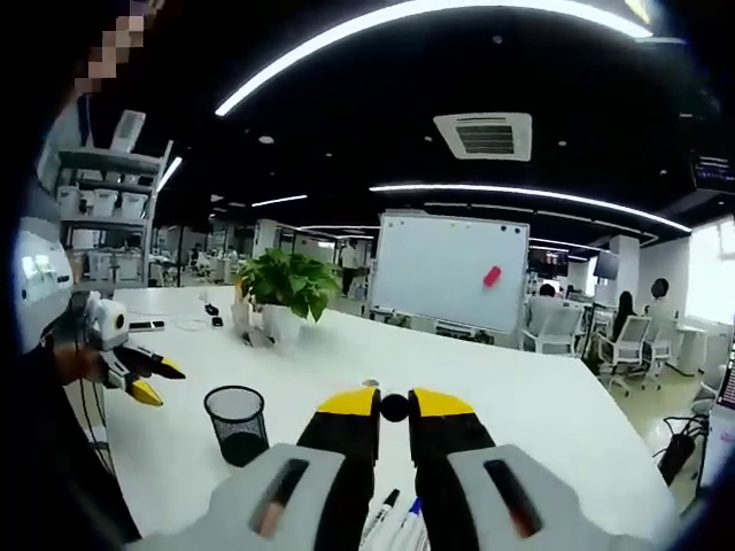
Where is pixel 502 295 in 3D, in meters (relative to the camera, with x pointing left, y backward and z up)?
(-0.664, -1.248, -0.099)

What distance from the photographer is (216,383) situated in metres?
0.419

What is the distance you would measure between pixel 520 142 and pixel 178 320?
331.9 cm

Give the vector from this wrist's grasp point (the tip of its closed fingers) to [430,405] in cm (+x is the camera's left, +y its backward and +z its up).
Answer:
(-0.8, 3.9, 0.3)

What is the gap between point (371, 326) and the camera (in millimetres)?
1178

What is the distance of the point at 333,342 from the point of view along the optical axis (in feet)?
2.841

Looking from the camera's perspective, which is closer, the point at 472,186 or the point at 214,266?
the point at 472,186

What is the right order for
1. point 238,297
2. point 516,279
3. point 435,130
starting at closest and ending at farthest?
1. point 238,297
2. point 516,279
3. point 435,130

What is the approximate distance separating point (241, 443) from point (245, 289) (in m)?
0.682

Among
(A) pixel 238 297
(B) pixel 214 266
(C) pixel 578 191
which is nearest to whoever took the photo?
(A) pixel 238 297

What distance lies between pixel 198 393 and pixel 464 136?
2.997 meters

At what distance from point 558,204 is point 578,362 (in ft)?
14.528

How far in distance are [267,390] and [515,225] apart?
138.8cm

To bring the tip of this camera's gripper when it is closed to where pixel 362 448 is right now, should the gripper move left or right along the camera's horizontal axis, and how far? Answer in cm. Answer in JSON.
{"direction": "left", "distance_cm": 1.8}

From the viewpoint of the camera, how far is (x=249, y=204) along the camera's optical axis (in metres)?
4.982

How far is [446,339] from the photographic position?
3.482 feet

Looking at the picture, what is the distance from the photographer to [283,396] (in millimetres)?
452

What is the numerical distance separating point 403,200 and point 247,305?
451.5cm

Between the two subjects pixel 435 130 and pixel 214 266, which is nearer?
pixel 435 130

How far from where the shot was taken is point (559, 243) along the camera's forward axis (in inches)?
167.35

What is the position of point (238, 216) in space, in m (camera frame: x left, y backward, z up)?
(3.519, -4.942, 1.485)

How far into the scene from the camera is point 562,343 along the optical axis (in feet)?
6.430

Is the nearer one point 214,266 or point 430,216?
point 430,216

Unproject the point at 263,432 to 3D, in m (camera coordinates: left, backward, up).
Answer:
(0.173, -0.263, -0.222)

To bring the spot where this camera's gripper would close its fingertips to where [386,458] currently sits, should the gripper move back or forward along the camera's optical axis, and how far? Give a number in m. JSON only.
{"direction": "forward", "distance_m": 0.182}

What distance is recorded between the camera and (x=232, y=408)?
10.80 inches

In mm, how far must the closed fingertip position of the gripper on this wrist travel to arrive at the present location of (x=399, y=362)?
661
